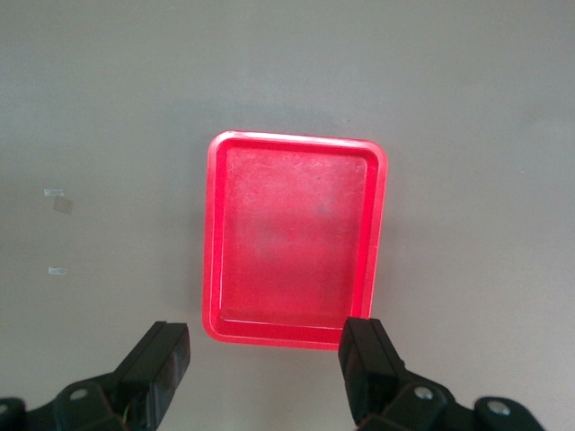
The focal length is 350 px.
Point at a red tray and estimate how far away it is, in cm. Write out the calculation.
Position in the image: (294, 202)
Edges: (283, 346), (299, 136)
Apparent span = √((299 - 283)² + (346 - 136)²) = 211 px
Physical span ≈ 33.0 cm
Distance = focal length · physical span / apparent span = 350 · 33.0 / 211 = 54.7 cm
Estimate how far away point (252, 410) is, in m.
0.607
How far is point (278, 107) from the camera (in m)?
0.526
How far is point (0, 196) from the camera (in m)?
0.555
